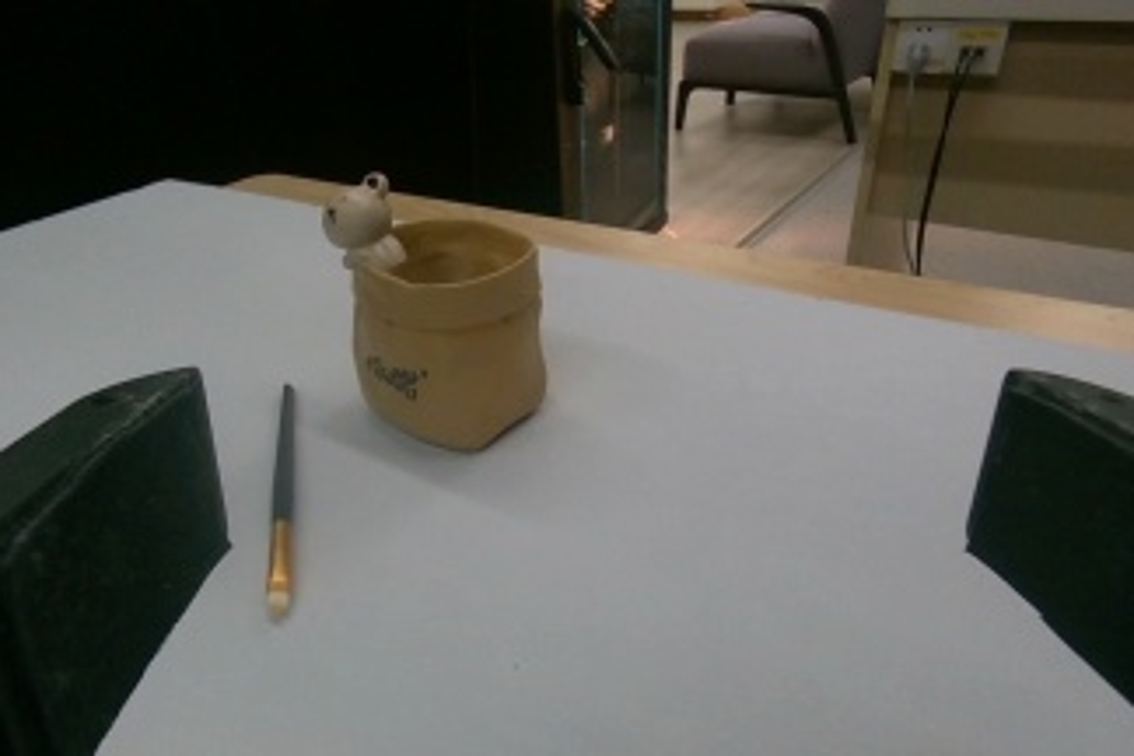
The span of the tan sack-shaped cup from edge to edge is 0.08 meters.
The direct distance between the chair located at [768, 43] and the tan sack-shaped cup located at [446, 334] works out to 3.22 meters.
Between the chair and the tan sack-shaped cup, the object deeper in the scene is the chair.
